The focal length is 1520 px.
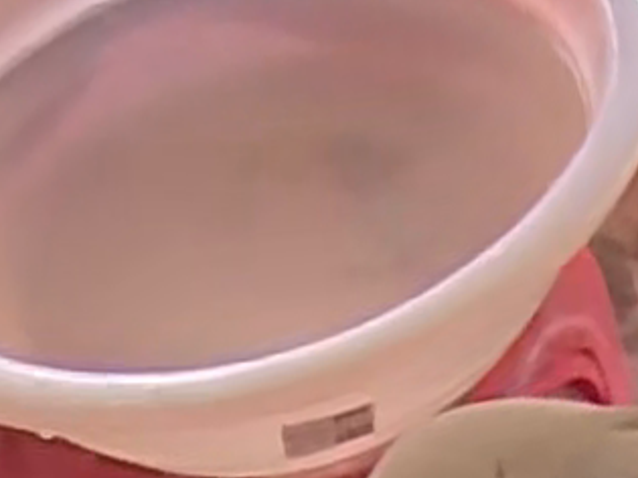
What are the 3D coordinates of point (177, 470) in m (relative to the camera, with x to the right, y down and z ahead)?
(-0.064, 0.106, 0.709)

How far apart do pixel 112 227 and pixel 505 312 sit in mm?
259

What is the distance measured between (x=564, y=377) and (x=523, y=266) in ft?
0.851

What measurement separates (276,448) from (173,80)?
0.248m

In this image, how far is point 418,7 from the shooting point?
0.876m

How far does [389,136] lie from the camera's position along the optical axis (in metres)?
0.753

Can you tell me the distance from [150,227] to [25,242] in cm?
6.3

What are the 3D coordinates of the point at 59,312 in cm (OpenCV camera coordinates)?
(-13.7, 3.9, 83.1)

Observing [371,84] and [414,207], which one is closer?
[414,207]

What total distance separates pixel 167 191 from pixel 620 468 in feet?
1.230

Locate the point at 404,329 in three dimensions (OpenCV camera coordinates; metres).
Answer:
(0.032, 0.033, 0.565)

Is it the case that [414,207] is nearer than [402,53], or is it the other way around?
[414,207]

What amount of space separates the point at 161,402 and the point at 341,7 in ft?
1.192

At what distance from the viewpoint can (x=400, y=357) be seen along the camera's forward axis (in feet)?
1.876

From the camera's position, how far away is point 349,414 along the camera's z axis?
0.628m

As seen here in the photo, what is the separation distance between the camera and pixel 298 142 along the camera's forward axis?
741 millimetres

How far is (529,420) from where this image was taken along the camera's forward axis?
48.2 cm

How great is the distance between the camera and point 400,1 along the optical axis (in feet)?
2.867

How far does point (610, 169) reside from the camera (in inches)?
23.42

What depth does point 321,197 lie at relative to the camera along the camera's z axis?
0.770 metres
